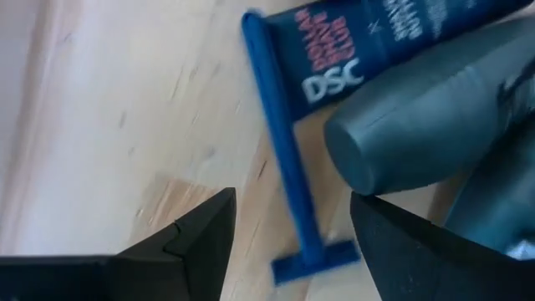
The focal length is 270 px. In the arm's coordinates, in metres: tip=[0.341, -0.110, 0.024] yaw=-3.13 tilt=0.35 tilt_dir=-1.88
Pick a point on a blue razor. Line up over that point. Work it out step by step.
Blue razor: at (284, 159)
Going straight down, the gripper lands at: (293, 199)
Gap right in the image: about -0.004 m
Gap up in the image: about 0.017 m
Image right, in the arm's axes = (cos(yaw), sin(yaw)) = (cos(-3.13), sin(-3.13)) = (-1.000, -0.012)
Image up, in the arm's axes = (-sin(yaw), cos(yaw)) = (0.012, -1.000)
Move = gap right * image right + gap up * image up = -0.004 * (-1.000, -0.012) + 0.017 * (0.012, -1.000) = (0.004, -0.017) m
New position = tip + move = (0.341, -0.110) + (0.004, -0.017) = (0.345, -0.127) m
Length of the move = sqrt(0.004^2 + (-0.017)^2) = 0.017 m
Lined up before moving (within 0.02 m)? 0.017 < 0.02, so yes
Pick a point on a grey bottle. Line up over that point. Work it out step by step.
Grey bottle: at (419, 125)
Going straight down, the gripper lands at: (293, 199)
Gap right in the image: about 0.035 m
Gap up in the image: about 0.029 m
Image right, in the arm's axes = (cos(yaw), sin(yaw)) = (cos(-3.13), sin(-3.13)) = (-1.000, -0.012)
Image up, in the arm's axes = (-sin(yaw), cos(yaw)) = (0.012, -1.000)
Move = gap right * image right + gap up * image up = 0.035 * (-1.000, -0.012) + 0.029 * (0.012, -1.000) = (-0.035, -0.029) m
New position = tip + move = (0.341, -0.110) + (-0.035, -0.029) = (0.306, -0.139) m
Length of the move = sqrt((-0.035)^2 + (-0.029)^2) = 0.045 m
Lined up before moving (within 0.02 m)? 0.045 >= 0.02, so no
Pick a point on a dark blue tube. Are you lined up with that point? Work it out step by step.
Dark blue tube: at (375, 38)
Going straight down, the gripper lands at: (293, 199)
Gap right in the image: about 0.030 m
Gap up in the image: about 0.063 m
Image right, in the arm's axes = (cos(yaw), sin(yaw)) = (cos(-3.13), sin(-3.13)) = (-1.000, -0.012)
Image up, in the arm's axes = (-sin(yaw), cos(yaw)) = (0.012, -1.000)
Move = gap right * image right + gap up * image up = 0.030 * (-1.000, -0.012) + 0.063 * (0.012, -1.000) = (-0.029, -0.063) m
New position = tip + move = (0.341, -0.110) + (-0.029, -0.063) = (0.312, -0.173) m
Length of the move = sqrt((-0.029)^2 + (-0.063)^2) = 0.069 m
Lined up (within 0.02 m)? 0.069 >= 0.02, so no
